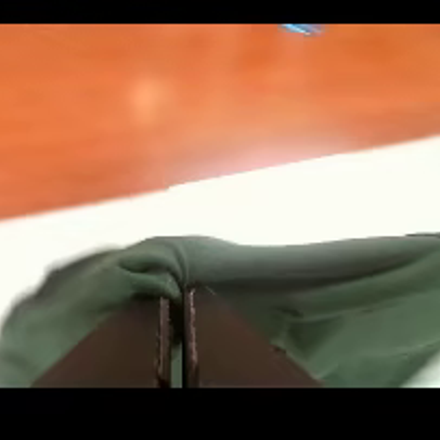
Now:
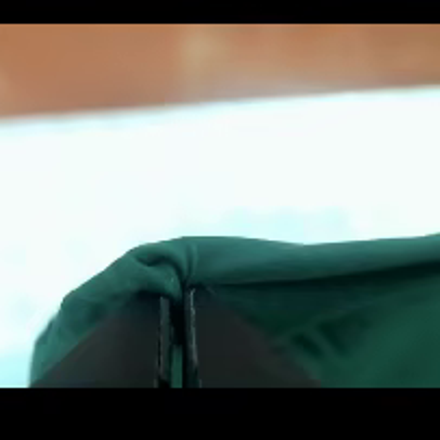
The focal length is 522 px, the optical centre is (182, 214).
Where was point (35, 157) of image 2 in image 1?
[14, 277]
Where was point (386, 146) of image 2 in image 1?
[359, 224]
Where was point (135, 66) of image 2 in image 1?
[106, 174]
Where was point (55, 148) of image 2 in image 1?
[33, 265]
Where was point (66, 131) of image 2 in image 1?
[42, 246]
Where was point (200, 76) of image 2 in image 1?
[170, 177]
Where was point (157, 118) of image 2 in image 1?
[132, 222]
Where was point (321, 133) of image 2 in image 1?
[295, 218]
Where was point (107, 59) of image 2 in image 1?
[77, 170]
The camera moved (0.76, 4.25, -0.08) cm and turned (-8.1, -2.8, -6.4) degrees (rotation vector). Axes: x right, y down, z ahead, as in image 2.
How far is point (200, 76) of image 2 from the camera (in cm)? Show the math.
Match in image 1: (170, 177)
Lens distortion: small
Corrected for the turn = (170, 177) rotated by (8.1, 2.8, 6.4) degrees = (204, 102)
Disparity in y = 102 - 76 = 26 px
Pixels from centre = 102 - 214 = -112 px
Depth = (focal length * move down - pixels from centre * move ahead) / disparity = (522 * 4.25 - (-112) * (-0.08)) / 26 = (2218.5 - 8.96) / 26 = 2209.54 / 26 = 85.0 cm
